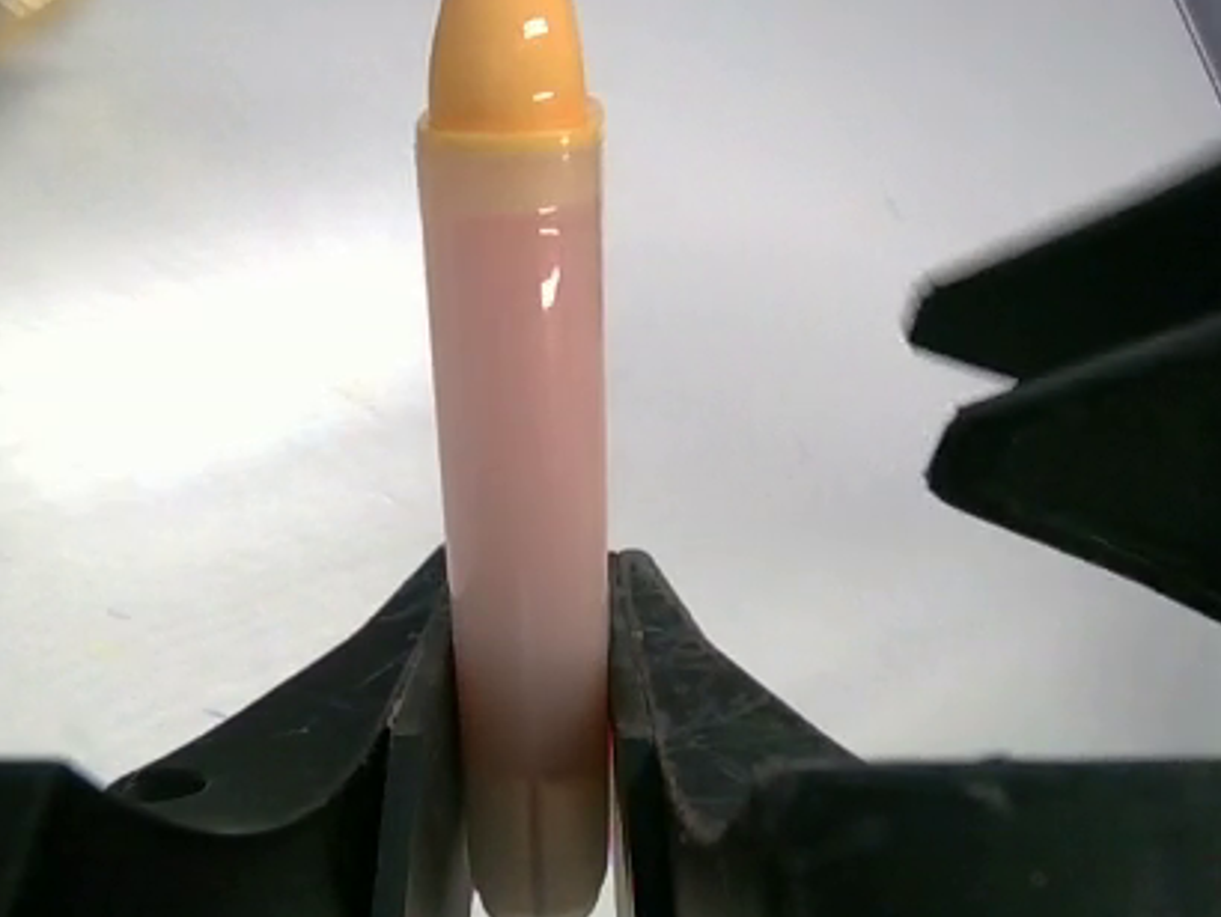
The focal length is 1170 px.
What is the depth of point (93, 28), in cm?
34.6
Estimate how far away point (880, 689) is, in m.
0.426
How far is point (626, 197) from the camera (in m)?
0.431
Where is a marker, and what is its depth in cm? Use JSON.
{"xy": [513, 126], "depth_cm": 8.4}
